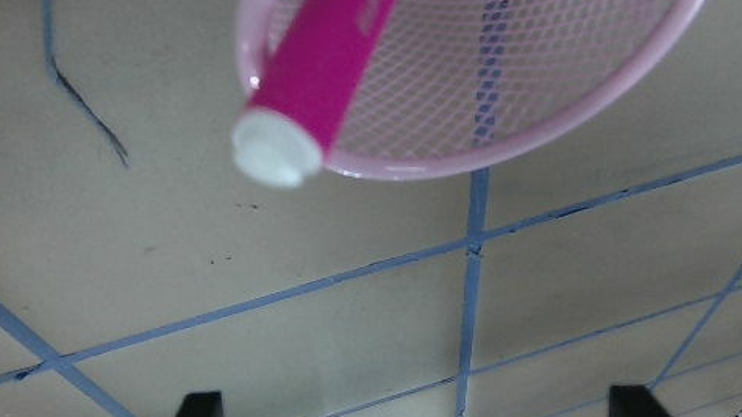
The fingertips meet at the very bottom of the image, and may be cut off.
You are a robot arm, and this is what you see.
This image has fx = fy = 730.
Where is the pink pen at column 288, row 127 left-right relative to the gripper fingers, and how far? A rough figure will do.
1 inch left
